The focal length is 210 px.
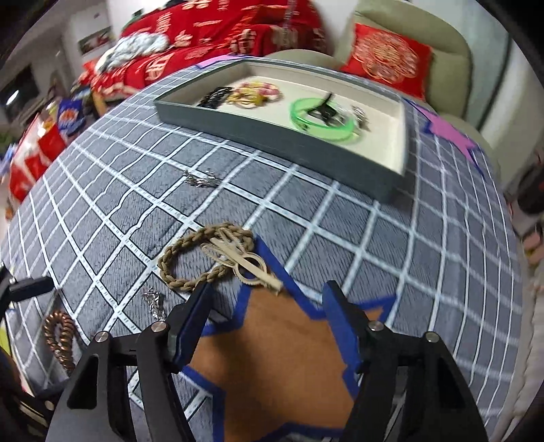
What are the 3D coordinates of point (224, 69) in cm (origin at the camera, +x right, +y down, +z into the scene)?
(-7.1, -27.7, 27.2)

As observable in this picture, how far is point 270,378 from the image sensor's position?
0.321ft

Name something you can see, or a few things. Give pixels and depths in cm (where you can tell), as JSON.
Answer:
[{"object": "green bangle", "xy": [320, 119]}, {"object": "beige clip", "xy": [245, 262], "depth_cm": 12.7}, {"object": "braided khaki bracelet", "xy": [201, 258]}]

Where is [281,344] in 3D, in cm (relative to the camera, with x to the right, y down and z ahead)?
(0.9, 6.5, 10.8)

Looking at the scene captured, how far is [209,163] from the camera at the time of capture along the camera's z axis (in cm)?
18.1

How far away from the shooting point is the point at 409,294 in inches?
4.73

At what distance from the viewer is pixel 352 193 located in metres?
0.164

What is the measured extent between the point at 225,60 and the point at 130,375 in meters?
0.632

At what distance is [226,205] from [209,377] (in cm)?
12.0

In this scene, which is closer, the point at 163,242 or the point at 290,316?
the point at 290,316

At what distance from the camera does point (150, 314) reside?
0.375 ft

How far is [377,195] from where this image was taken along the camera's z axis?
15.7 cm

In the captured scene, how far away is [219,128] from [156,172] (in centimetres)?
7.7

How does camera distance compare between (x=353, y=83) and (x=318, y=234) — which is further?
(x=353, y=83)

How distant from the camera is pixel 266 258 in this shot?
0.444ft

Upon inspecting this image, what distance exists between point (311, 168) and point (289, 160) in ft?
0.073

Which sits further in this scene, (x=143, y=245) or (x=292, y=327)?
(x=143, y=245)

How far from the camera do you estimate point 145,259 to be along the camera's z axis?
0.133 metres
